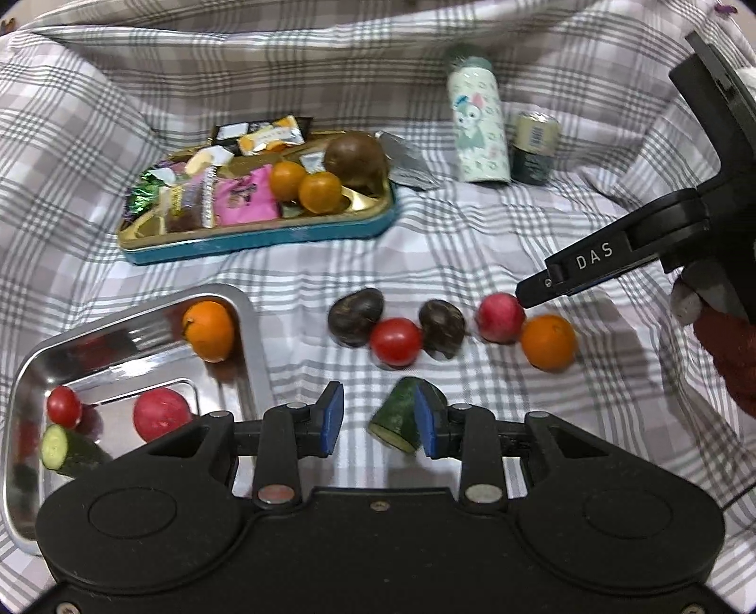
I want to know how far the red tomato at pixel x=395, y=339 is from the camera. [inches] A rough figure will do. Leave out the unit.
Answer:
9
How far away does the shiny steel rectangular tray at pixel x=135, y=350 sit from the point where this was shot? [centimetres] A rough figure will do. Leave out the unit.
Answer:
23
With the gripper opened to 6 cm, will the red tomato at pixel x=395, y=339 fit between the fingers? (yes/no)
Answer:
Yes
